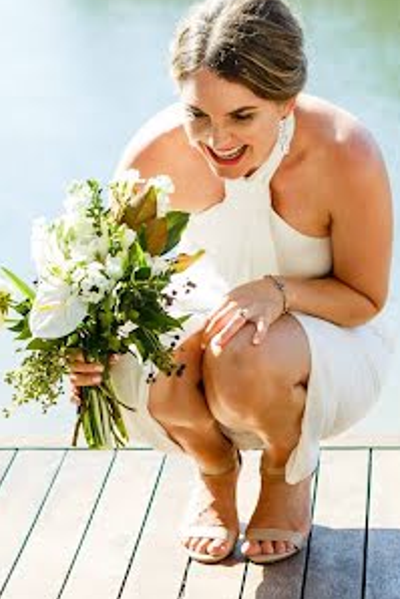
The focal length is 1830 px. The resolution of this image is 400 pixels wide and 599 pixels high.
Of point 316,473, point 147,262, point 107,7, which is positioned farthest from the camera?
point 107,7

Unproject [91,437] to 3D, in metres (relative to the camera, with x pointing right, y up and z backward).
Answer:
(-0.19, -0.25, -3.25)

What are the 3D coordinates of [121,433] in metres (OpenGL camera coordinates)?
(-0.14, -0.24, -3.27)

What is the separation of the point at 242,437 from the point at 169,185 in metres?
0.54

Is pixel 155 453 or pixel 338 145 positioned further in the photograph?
pixel 155 453

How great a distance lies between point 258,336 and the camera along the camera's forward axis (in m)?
3.19

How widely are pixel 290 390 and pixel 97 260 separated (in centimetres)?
44

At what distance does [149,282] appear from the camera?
307cm

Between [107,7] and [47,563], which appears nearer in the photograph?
[47,563]

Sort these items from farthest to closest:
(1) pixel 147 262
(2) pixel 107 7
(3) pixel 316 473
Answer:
(2) pixel 107 7
(3) pixel 316 473
(1) pixel 147 262

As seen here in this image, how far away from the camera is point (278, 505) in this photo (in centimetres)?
340

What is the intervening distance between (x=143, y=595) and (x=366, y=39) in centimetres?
845

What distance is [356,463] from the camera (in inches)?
150

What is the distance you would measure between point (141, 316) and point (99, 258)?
0.40 feet

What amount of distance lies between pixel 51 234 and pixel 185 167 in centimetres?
43

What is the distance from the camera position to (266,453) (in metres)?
3.45

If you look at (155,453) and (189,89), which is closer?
(189,89)

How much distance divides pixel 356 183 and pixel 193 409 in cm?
50

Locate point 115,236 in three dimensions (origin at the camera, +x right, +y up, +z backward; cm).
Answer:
(-14, 11, -309)

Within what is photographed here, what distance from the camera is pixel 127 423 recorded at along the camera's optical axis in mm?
3375

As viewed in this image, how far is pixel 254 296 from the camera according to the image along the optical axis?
3265mm

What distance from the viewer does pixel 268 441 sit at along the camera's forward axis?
338 cm

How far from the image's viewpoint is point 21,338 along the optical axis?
10.5 feet
